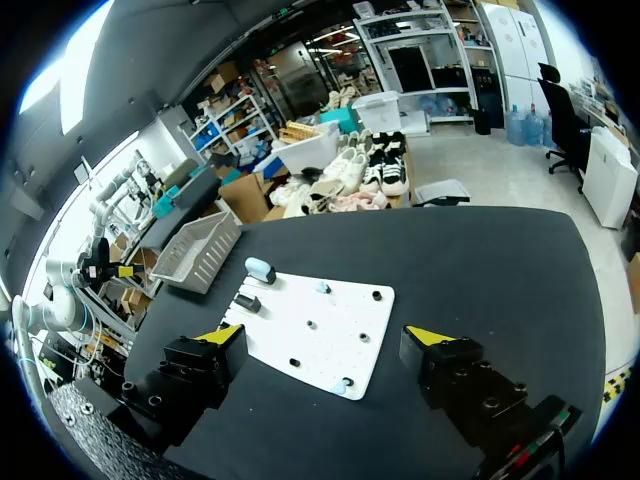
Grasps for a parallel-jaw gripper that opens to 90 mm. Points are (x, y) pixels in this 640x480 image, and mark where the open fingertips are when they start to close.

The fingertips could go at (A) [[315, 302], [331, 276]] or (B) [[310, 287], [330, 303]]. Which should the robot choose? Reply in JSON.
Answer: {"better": "A", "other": "slips"}

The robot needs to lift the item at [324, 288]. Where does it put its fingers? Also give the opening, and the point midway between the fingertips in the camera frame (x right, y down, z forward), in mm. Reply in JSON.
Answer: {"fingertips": [[318, 298], [330, 280]], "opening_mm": 34, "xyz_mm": [0, 59, 324]}

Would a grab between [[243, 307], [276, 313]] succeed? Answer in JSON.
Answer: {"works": false, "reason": "finger_hits_object"}

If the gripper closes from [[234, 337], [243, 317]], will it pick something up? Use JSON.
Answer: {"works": false, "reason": "misses"}

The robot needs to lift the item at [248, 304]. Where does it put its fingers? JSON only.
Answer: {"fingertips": [[245, 317], [256, 294]]}

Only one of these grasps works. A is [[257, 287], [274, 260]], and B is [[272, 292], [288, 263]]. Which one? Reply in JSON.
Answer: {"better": "A", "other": "misses"}

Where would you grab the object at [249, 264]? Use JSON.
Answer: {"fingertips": [[249, 284], [276, 262]]}

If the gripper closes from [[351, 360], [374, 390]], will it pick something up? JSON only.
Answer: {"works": false, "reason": "misses"}

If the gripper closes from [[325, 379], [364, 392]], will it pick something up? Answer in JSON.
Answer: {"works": true}

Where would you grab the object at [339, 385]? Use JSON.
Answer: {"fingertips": [[338, 403], [349, 370]]}

